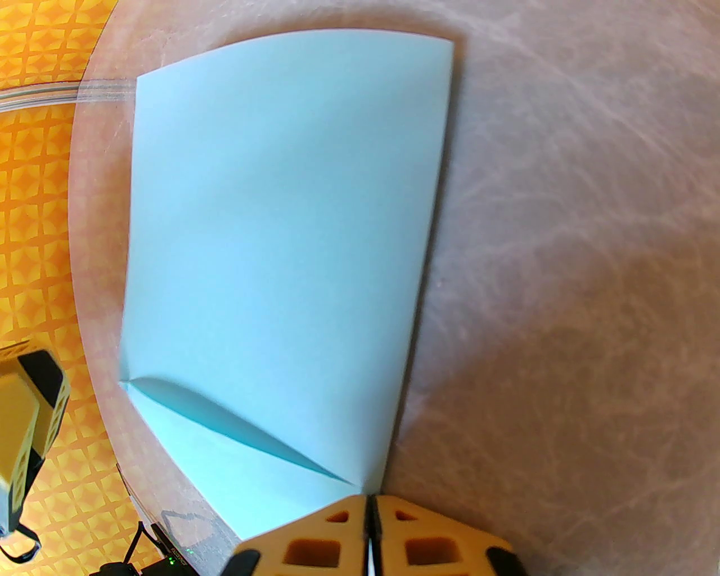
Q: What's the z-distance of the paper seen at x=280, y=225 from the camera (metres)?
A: 0.082 m
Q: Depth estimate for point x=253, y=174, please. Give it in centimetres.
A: 8.3 cm
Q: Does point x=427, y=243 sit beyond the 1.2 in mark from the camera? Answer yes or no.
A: yes
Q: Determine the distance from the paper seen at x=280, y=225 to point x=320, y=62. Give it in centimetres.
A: 3.8 cm
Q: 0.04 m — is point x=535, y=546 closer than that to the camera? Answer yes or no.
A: no
